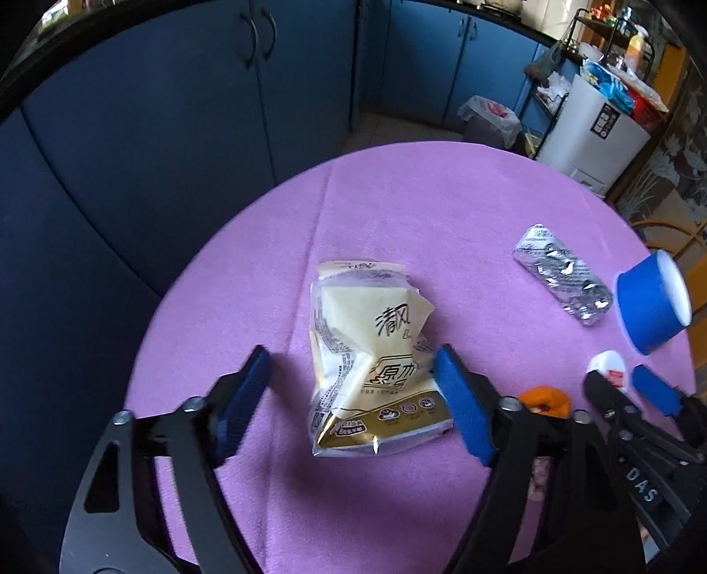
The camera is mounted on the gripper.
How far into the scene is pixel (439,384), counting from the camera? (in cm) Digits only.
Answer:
10.2
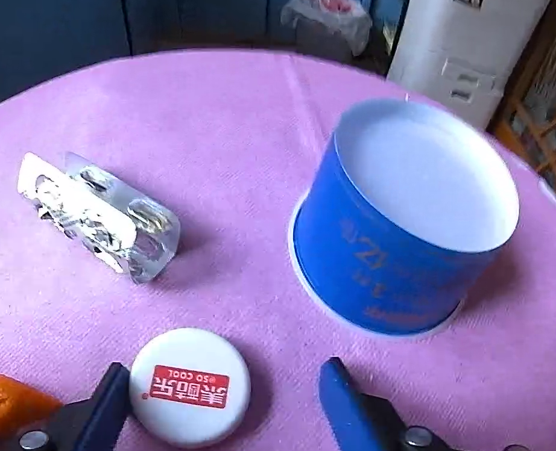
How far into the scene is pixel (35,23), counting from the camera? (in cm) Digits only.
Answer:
54.4
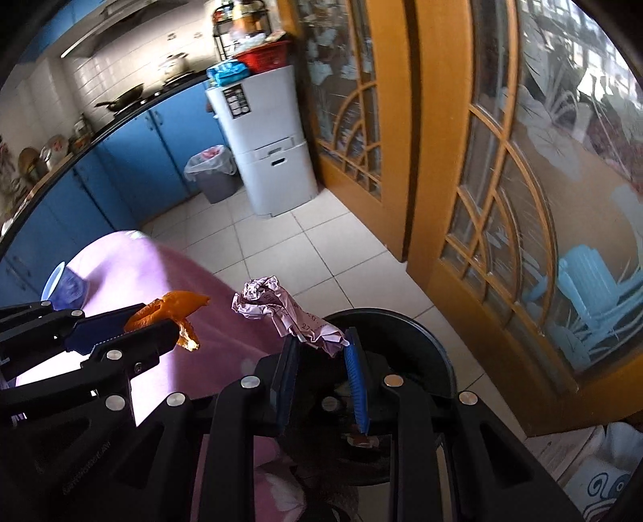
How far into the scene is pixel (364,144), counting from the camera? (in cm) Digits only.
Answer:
72.1
